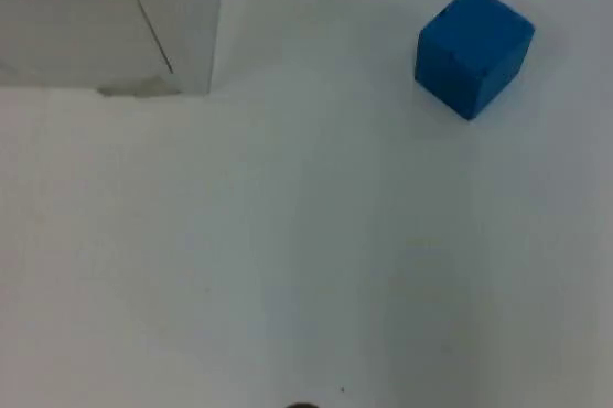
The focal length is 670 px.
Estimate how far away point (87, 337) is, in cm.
39.7
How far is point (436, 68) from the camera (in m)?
0.416
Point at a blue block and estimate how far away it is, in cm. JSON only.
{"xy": [474, 46], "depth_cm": 39.6}
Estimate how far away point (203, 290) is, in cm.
40.5
